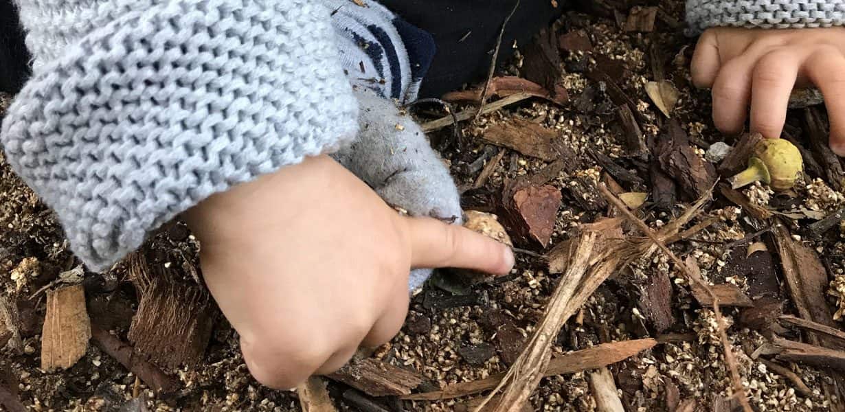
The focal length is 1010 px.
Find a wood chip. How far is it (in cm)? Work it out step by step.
Location: (554, 368)
Endpoints: (402, 398), (656, 342)
Apparent span = sqrt((656 - 402)^2 + (398 - 342)^2) = 260 px
Actual span: about 9.2 cm
Depth = focal length * actual span / apparent span = 1010 * 9.2 / 260 = 35.7 cm
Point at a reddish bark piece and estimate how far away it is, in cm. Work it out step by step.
Location: (510, 89)
Endpoints: (443, 96), (565, 89)
Apparent span = sqrt((565 - 443)^2 + (96 - 89)^2) = 122 px
Actual span: about 5.2 cm
Depth = focal length * actual span / apparent span = 1010 * 5.2 / 122 = 43.0 cm
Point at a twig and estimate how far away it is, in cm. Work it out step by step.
Location: (472, 112)
Endpoints: (422, 128), (530, 94)
Apparent span = sqrt((530 - 422)^2 + (128 - 94)^2) = 113 px
Actual span: about 4.7 cm
Depth = focal length * actual span / apparent span = 1010 * 4.7 / 113 = 42.0 cm
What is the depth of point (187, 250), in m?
0.379
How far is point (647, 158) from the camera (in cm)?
40.3
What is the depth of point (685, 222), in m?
0.375
